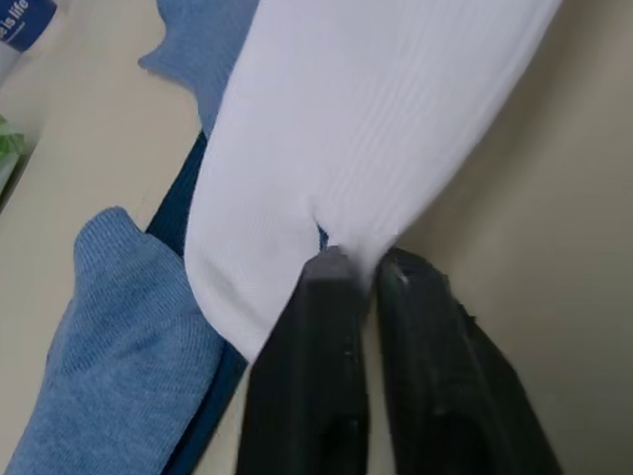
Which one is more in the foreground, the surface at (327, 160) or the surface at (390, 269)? the surface at (390, 269)
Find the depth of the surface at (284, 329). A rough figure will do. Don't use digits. three inches
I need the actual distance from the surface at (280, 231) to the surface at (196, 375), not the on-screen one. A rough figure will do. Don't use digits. two inches
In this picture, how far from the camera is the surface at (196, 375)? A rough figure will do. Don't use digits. five inches
